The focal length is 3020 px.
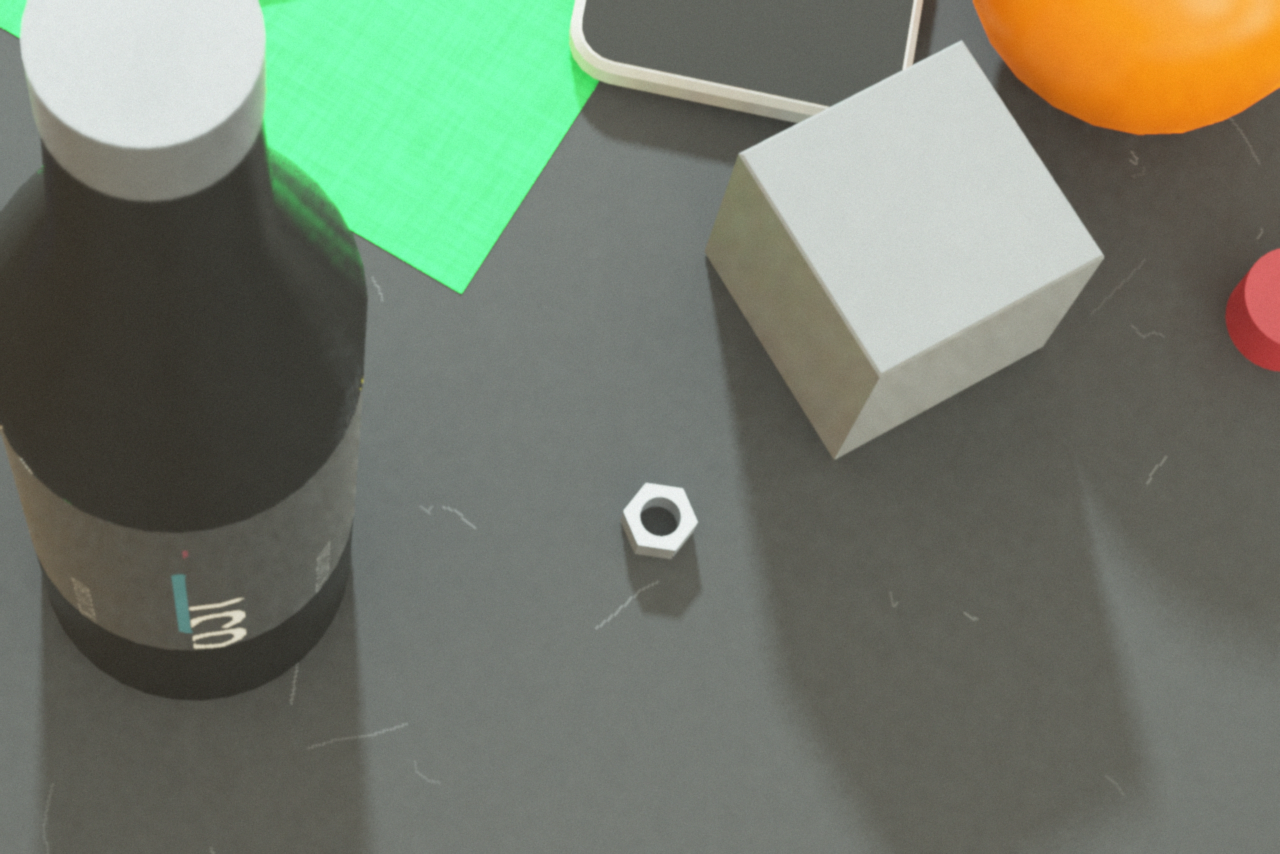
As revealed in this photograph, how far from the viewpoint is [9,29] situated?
0.622 m

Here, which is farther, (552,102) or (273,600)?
(552,102)

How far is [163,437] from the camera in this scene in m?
0.443

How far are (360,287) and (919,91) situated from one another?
0.161 meters

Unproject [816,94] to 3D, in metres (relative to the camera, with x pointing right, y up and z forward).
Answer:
(0.037, 0.069, 0.629)

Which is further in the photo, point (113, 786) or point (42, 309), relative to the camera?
point (113, 786)

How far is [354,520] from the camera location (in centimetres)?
59.8

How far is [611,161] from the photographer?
62.8cm

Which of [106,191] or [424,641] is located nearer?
[106,191]

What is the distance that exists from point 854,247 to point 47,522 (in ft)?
0.539

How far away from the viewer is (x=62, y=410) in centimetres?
44.3

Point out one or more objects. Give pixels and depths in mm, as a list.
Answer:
- bottle (177,351): 428 mm
- nut (668,502): 601 mm

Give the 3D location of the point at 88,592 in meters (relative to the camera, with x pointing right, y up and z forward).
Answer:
(-0.096, -0.029, 0.525)

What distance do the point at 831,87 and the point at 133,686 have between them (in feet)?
0.621

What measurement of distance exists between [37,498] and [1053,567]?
219 millimetres

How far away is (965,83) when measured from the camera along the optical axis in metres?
0.585

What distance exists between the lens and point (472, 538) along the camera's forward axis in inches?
23.58

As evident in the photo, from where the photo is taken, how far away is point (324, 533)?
51.9 cm
